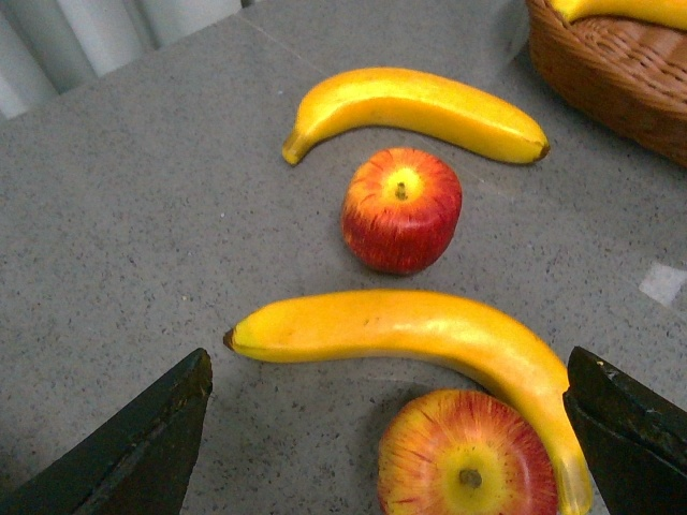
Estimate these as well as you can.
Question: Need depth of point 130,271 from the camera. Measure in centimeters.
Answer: Close to 27.9 cm.

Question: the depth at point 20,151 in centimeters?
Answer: Maybe 34.0 cm.

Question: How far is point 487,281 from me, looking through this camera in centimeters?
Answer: Looks like 26.6 cm.

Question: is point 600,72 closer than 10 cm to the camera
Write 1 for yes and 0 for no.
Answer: 0

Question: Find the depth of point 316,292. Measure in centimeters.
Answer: The camera is 26.9 cm from point 316,292.

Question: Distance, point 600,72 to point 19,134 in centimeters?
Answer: It's about 44.8 cm.

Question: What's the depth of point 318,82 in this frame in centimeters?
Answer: Its depth is about 37.3 cm.

